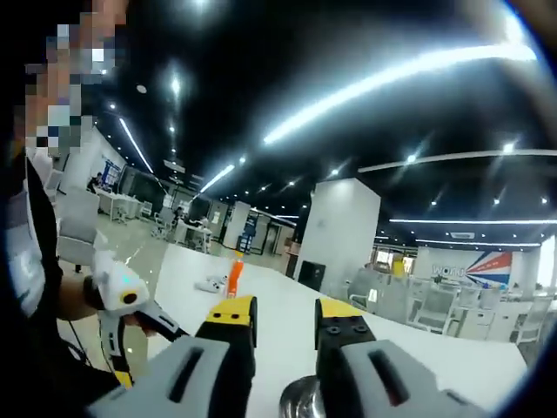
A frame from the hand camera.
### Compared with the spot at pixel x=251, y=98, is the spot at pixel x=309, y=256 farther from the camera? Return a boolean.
true

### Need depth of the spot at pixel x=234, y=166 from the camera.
About 4.43 meters from the camera.

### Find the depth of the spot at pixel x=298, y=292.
1.26 meters, roughly.

